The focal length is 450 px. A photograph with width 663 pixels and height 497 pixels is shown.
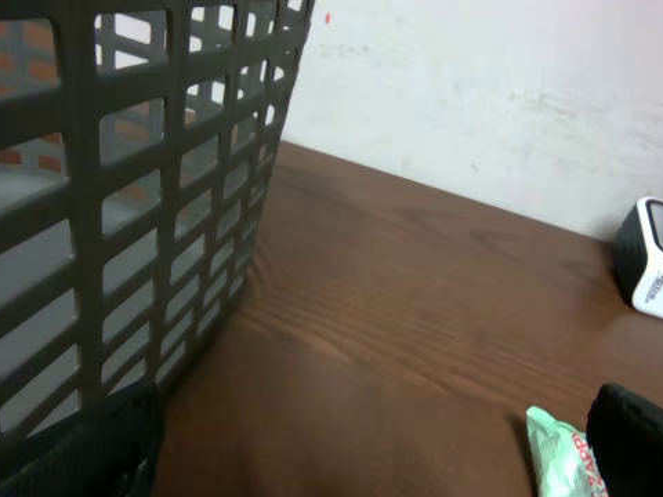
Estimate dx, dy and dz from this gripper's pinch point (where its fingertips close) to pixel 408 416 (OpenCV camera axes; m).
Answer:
(0.043, 0.078, 0.199)

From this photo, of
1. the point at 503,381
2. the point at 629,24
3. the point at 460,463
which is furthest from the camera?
the point at 629,24

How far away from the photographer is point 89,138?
0.11m

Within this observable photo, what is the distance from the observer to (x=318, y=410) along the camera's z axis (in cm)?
28.6

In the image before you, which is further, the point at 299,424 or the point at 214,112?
the point at 299,424

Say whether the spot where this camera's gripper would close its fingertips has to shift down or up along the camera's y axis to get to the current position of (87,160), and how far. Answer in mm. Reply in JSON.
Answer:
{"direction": "up", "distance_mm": 55}

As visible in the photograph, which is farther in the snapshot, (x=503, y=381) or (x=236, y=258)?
(x=503, y=381)

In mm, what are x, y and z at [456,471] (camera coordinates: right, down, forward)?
(76, 136, 266)

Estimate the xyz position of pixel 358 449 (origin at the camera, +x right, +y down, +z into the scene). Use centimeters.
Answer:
(1.7, 12.1, 26.9)

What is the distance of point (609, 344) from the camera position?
39.2 cm

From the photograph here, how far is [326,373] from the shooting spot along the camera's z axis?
0.31m

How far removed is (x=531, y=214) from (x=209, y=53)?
1.750 ft

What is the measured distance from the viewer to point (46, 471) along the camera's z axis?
2.81 inches

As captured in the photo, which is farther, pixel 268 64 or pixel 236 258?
pixel 236 258

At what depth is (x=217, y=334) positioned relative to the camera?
32.6cm

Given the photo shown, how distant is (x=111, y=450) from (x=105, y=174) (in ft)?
0.22

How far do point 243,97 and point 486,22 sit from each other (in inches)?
16.44

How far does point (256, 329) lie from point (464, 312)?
18.3 centimetres

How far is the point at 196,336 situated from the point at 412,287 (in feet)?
0.68

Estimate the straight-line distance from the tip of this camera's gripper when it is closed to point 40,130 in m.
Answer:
0.09

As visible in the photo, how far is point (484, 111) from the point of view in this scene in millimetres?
540

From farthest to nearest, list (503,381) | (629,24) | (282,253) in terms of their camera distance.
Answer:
(629,24), (282,253), (503,381)

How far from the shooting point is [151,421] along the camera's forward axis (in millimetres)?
101

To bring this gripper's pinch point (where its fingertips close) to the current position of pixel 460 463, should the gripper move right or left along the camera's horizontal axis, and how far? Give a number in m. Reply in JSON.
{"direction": "right", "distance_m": 0.072}

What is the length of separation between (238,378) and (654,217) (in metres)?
0.46

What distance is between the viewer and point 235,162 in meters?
0.21

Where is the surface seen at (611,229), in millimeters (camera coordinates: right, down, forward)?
(371, -25, 559)
